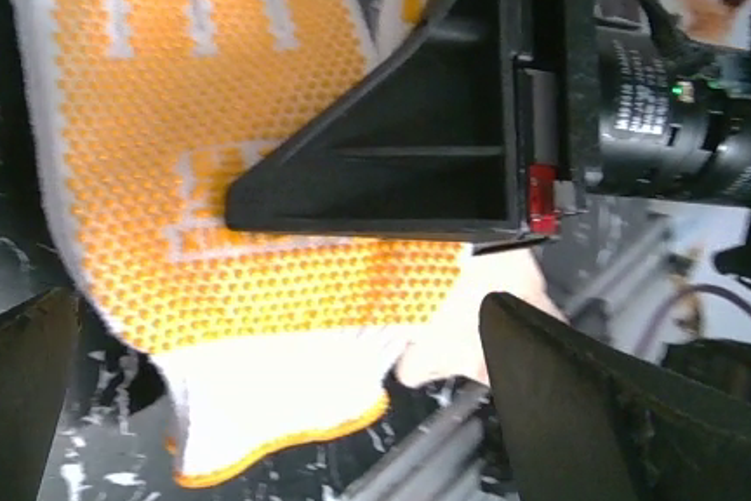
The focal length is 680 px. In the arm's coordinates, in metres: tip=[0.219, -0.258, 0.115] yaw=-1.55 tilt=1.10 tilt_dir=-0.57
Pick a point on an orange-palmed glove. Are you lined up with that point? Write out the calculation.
Orange-palmed glove: pixel (192, 23)
Going straight down, the gripper lands at: (133, 283)
Error right in the picture ≈ 0.032 m
Error up in the picture ≈ 0.078 m
Picture right, in the arm's axes = (cos(yaw), sin(yaw)) = (cos(-1.55), sin(-1.55)) = (0.021, -1.000)
Picture up, in the arm's axes = (-sin(yaw), cos(yaw)) = (1.000, 0.021)
Move = error right × picture right + error up × picture up = 0.032 × (0.021, -1.000) + 0.078 × (1.000, 0.021) = (0.079, -0.030) m
New position = tip + move = (0.219, -0.258) + (0.079, -0.030) = (0.298, -0.288) m
Distance to move = √(0.079² + (-0.030)²) = 0.085 m
Lined up (within 0.02 m)? 0.085 ≥ 0.02, so no
